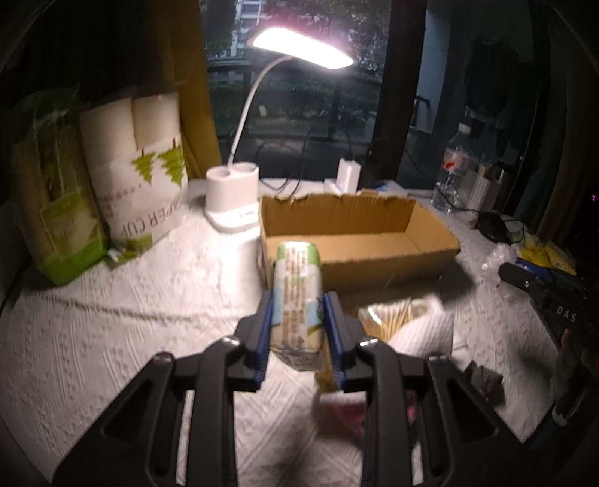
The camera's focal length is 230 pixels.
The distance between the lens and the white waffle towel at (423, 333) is 151 millimeters.
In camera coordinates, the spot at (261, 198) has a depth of 281 millimeters.
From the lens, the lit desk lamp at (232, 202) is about 353 millimeters away.
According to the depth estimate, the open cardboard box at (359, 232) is 358 millimeters from the camera.
